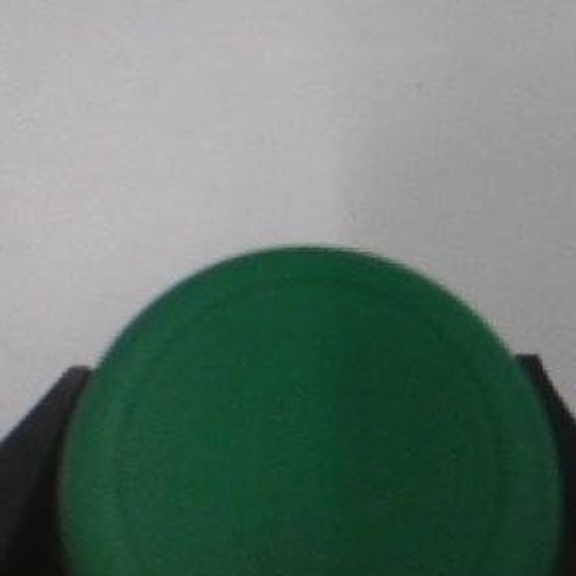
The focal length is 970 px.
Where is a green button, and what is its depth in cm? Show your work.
Location: (309, 498)
Endpoints: (61, 471), (557, 471)
Apparent span = 557 − 61 = 496 px
Actual span ≈ 4.0 cm
Distance = focal length × actual span ÷ apparent span = 970 × 4.0 ÷ 496 = 7.8 cm
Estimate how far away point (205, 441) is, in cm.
7.9
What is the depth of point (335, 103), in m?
0.18
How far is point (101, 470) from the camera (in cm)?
7.7
